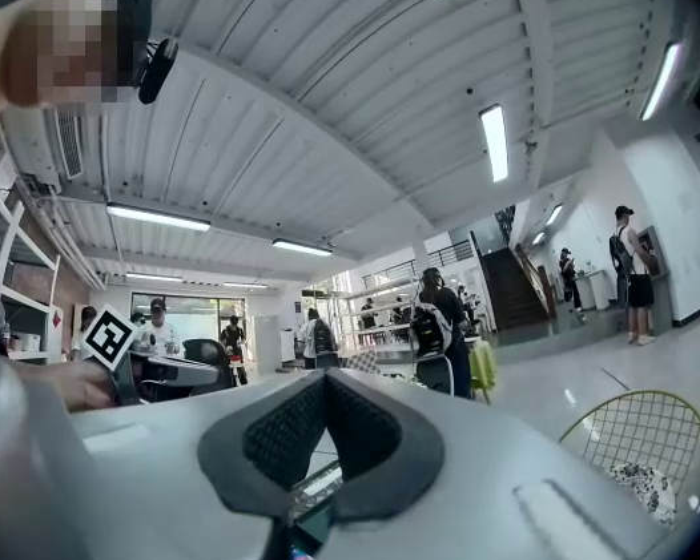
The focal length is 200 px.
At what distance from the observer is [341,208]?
2.884 metres

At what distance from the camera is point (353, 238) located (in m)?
3.947

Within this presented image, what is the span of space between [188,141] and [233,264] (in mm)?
3212

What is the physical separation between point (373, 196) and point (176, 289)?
18.034 ft

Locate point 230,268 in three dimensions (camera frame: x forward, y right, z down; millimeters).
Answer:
(4056, -2689, -252)

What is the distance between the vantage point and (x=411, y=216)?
3431 millimetres

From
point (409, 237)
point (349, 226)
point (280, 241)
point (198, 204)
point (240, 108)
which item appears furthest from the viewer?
point (409, 237)

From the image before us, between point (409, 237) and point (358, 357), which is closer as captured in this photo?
point (358, 357)

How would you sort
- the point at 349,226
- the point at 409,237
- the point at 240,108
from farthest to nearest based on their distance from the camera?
the point at 409,237 > the point at 349,226 > the point at 240,108

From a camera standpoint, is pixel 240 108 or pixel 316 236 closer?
pixel 240 108

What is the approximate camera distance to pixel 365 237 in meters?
3.974

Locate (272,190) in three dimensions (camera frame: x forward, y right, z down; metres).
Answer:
(2.202, -0.944, -1.098)

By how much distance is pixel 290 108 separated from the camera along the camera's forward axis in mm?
1132

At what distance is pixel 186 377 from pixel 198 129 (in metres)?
2.004

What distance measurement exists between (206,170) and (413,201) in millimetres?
2833

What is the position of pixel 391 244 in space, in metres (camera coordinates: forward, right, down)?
(4.373, 0.934, -0.788)

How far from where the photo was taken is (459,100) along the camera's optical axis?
1.366m

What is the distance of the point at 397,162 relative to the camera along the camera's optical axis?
2141mm

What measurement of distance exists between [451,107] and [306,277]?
4.749 metres

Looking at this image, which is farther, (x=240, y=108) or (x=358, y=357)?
(x=358, y=357)

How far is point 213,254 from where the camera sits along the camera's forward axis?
11.211ft

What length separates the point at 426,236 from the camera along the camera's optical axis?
392.2 cm

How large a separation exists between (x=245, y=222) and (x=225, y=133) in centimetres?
154.3
